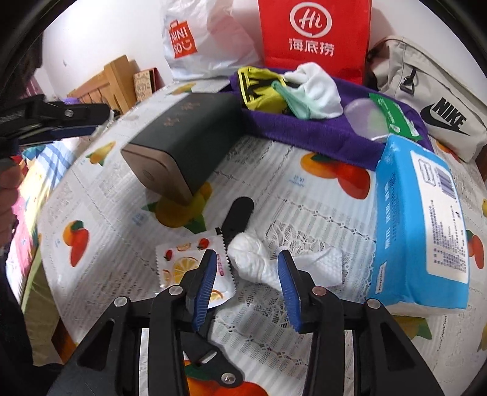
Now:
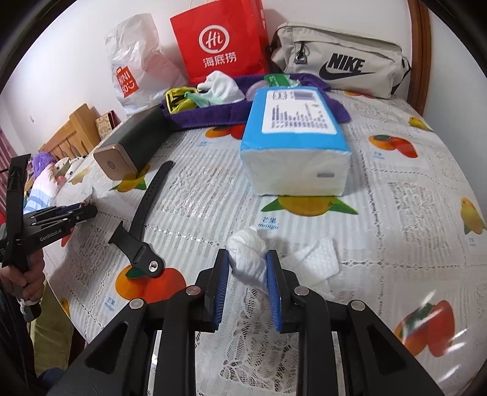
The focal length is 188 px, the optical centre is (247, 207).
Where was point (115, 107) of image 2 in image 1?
[159, 65]
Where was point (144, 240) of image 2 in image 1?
[209, 336]
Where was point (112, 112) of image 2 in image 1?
[154, 69]
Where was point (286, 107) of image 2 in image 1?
[439, 212]
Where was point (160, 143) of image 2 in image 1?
[228, 150]
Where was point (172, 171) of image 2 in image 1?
[253, 220]
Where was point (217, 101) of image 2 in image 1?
[313, 108]
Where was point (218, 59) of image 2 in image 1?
[310, 46]
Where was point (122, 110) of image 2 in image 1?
[168, 71]
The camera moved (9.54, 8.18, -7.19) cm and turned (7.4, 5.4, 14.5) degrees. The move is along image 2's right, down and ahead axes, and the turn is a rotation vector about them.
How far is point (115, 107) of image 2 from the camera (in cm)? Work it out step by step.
Match in image 1: (159, 65)
Lens distortion: too large to triangulate
Estimated depth ≈ 65.5 cm
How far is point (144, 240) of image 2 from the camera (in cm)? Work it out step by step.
Match in image 1: (209, 336)
Lens distortion: too large to triangulate
Estimated depth ≈ 17.1 cm
